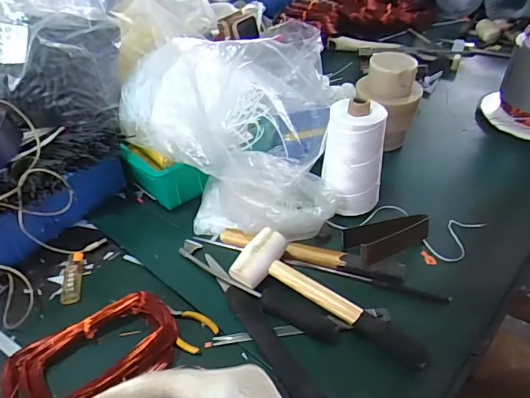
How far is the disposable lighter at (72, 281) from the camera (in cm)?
59.5
